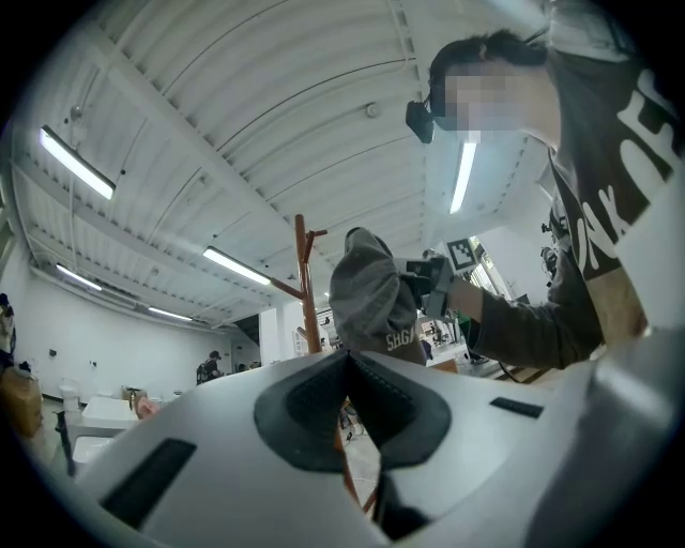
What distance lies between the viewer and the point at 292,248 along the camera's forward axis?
248.5cm

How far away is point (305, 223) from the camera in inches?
82.17

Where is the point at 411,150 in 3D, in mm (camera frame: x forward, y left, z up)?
(1431, -723, 1332)

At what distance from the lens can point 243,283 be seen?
3063 mm

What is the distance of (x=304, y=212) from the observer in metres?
1.929

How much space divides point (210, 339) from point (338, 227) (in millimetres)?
5345

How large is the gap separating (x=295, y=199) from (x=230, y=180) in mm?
735

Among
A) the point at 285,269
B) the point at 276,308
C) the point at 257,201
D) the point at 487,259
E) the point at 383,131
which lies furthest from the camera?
the point at 487,259

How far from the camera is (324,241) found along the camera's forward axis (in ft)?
8.262

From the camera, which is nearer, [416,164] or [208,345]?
[416,164]

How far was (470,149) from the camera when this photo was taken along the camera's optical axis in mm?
1098

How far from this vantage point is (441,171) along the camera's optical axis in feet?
5.554

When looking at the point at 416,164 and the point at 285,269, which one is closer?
the point at 416,164

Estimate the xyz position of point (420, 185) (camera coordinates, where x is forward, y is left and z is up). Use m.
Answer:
(1.882, -1.000, 1.162)

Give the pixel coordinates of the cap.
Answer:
[369, 294]

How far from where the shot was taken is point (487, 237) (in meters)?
3.445

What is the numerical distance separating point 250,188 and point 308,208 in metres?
0.703

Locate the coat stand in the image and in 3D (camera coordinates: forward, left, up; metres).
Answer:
(304, 289), at (0.418, 0.106, -0.044)

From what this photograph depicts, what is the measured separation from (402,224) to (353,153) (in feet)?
4.883
